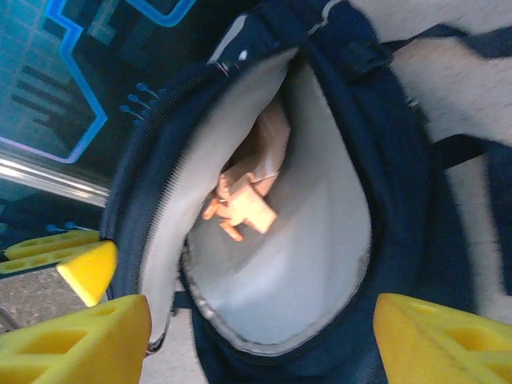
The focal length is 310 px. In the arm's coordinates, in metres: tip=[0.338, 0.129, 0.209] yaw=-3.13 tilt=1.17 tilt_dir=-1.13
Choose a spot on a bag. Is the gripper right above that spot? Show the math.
Bag: at (251, 292)
Where the gripper would land: (466, 346)
Gap right in the picture ~ -0.162 m
Gap up in the picture ~ 0.058 m
Picture right, in the arm's axes = (cos(yaw), sin(yaw)) = (cos(-3.13), sin(-3.13)) = (-1.000, -0.012)
Picture up, in the arm's axes = (-sin(yaw), cos(yaw)) = (0.012, -1.000)
Move = gap right * picture right + gap up * picture up = -0.162 * (-1.000, -0.012) + 0.058 * (0.012, -1.000) = (0.163, -0.056) m
Goal = tip + move = (0.338, 0.129) + (0.163, -0.056) = (0.501, 0.073) m
Length of the move = sqrt(0.163**2 + (-0.056)**2) = 0.172 m
Lined up (within 0.02 m)? 0.172 >= 0.02, so no
